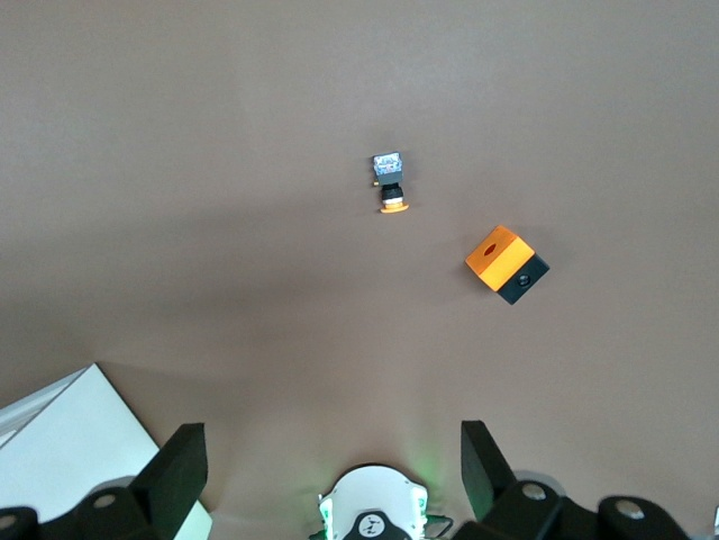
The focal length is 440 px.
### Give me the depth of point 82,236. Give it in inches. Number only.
23.8

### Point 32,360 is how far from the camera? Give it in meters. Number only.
0.661

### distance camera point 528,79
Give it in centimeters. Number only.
55.6

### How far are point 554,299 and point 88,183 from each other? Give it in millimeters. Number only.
684

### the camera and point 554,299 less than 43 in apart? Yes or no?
Yes

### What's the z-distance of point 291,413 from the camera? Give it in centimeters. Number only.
70.5

